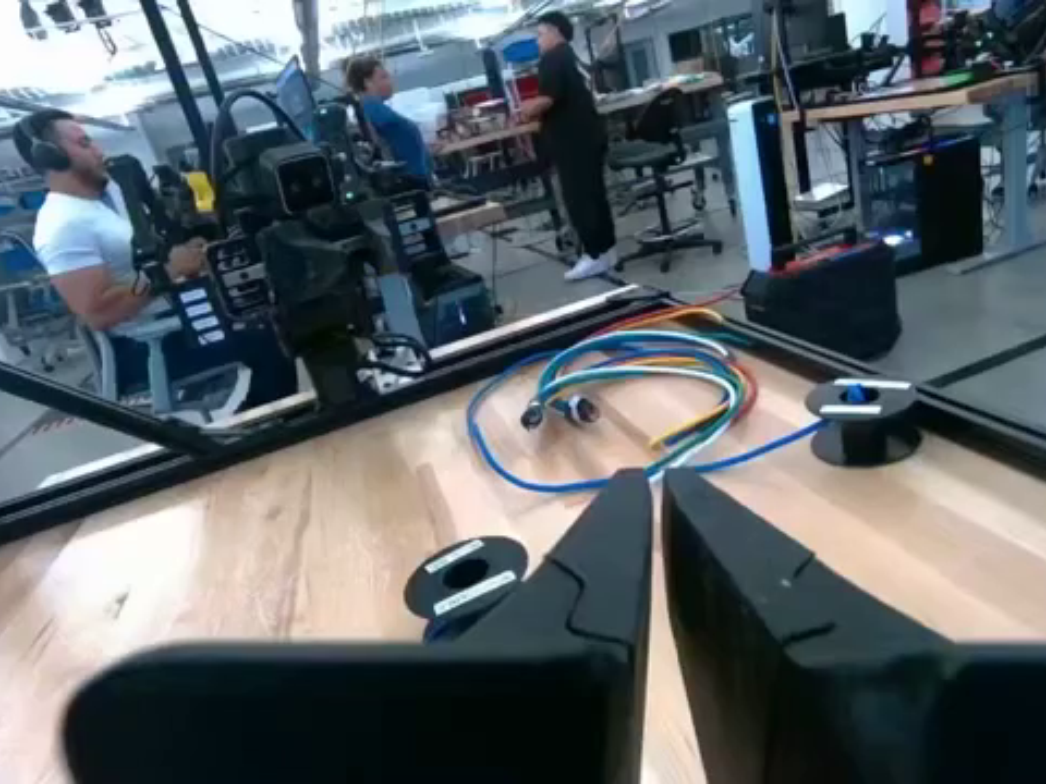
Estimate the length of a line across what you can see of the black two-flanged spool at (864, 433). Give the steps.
Actual size ≈ 5.6 cm
Edges: (859, 379), (868, 464)
Apparent size = √((868 − 859)² + (464 − 379)²) = 85 px
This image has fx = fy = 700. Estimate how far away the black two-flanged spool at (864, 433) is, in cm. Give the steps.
Depth = focal length × actual size / apparent size = 700 × 5.6 / 85 = 46.1 cm
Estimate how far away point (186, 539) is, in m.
0.570
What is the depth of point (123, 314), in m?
2.167
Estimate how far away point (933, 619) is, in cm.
30.8
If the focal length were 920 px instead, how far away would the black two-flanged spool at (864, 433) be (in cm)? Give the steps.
Depth = focal length × actual size / apparent size = 920 × 5.6 / 85 = 60.6 cm
